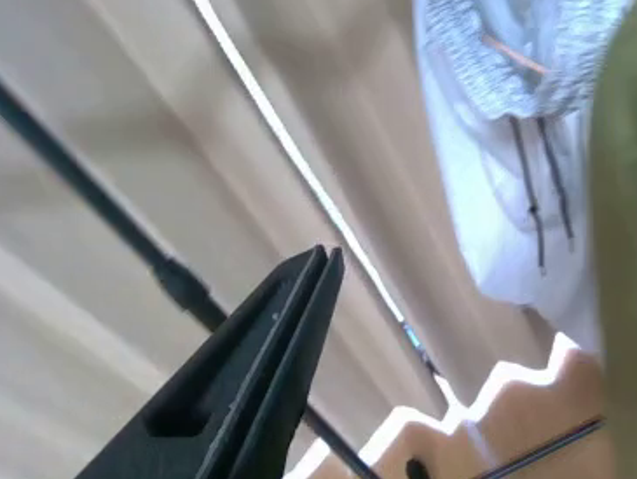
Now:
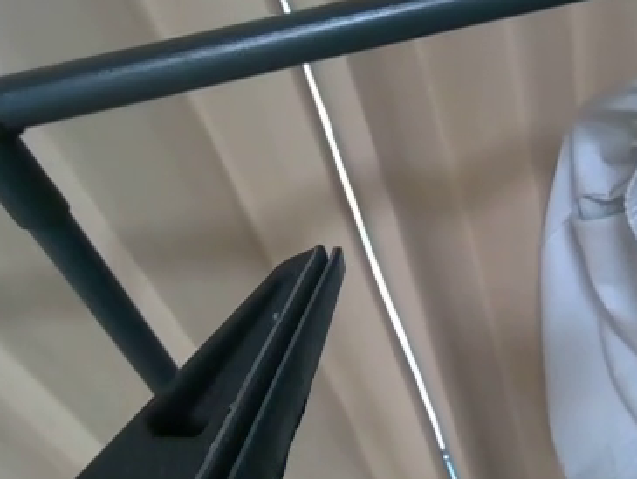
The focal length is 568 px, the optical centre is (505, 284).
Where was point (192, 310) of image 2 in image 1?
[141, 189]
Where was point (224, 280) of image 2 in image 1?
[155, 157]
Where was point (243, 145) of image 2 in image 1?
[136, 30]
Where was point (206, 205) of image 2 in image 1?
[121, 89]
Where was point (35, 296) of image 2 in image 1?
[4, 187]
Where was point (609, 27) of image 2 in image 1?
out of view
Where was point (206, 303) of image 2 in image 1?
[146, 179]
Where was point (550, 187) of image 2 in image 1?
[409, 36]
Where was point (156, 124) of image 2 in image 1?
[59, 21]
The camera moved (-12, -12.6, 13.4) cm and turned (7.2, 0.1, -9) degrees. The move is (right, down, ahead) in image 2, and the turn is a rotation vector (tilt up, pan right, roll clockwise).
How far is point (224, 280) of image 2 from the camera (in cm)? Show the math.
Same point in image 1: (155, 157)
Lens distortion: small
Without the rotation = (155, 157) rotated by (-7.2, -0.1, 9) degrees = (181, 178)
Shift in y = 178 - 280 = -102 px
Pixels from centre = 178 - 284 = -106 px
Depth = (focal length * move down - pixels from centre * move ahead) / shift = (568 * (-12.6) - (-106) * 13.4) / (-102) = (-7156.8 - (-1420.4)) / (-102) = -5736.4 / (-102) = 56.2 cm
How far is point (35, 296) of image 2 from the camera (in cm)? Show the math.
Same point in image 1: (4, 187)
Lens distortion: too large to triangulate
Depth by eye ≈ 50.8 cm
